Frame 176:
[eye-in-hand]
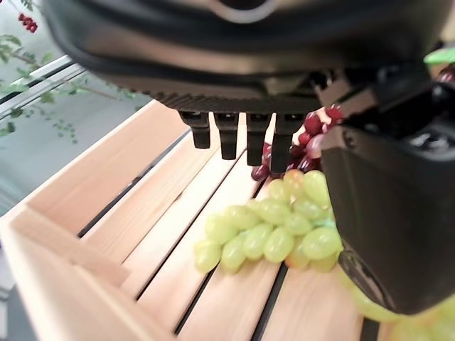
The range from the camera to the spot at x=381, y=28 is 4.3 cm.
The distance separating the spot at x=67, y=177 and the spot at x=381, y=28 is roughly 23.3 cm.
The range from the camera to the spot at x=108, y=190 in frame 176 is 21.8 cm.
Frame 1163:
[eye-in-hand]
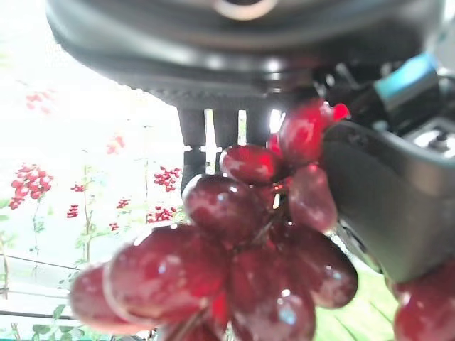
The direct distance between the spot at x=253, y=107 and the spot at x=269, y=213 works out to 4.3 cm.
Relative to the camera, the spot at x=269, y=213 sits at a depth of 8.8 cm.
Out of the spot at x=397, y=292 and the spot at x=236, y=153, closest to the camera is the spot at x=397, y=292.
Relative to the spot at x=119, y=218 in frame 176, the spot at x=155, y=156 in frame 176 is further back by 3.6 cm.
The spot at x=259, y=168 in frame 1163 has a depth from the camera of 9.3 cm.
